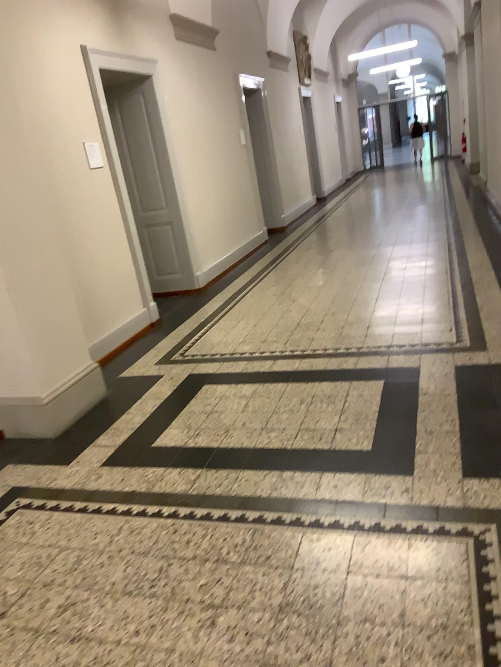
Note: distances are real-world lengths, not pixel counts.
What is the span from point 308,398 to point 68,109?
307 cm

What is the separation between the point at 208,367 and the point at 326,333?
0.97m

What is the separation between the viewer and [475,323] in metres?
4.07

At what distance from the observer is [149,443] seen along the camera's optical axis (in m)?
3.12

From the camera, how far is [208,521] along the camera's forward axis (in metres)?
2.38

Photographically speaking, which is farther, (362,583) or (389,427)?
(389,427)

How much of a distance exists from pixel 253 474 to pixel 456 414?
3.63 ft

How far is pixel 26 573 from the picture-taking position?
2236 mm

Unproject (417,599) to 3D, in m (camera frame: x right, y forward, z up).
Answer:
(0.54, 1.81, -0.87)

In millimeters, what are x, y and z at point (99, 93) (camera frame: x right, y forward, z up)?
(-1340, 4883, 2094)

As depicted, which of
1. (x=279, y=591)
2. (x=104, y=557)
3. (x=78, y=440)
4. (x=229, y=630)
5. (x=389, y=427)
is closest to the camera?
(x=229, y=630)

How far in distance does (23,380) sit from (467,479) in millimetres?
2522

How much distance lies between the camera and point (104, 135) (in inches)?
192

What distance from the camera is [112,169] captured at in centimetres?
492

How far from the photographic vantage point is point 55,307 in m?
3.49

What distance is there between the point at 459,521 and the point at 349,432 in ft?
2.78

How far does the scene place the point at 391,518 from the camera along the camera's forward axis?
2.20m

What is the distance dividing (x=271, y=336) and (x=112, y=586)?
106 inches

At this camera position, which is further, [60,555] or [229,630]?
[60,555]

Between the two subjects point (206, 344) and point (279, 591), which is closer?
point (279, 591)

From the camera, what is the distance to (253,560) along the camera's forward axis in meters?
2.11

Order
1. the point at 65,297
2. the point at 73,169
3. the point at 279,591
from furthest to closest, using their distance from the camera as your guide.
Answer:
the point at 73,169, the point at 65,297, the point at 279,591

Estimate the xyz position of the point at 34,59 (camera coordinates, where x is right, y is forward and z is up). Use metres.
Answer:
(-1.59, 4.05, 1.98)
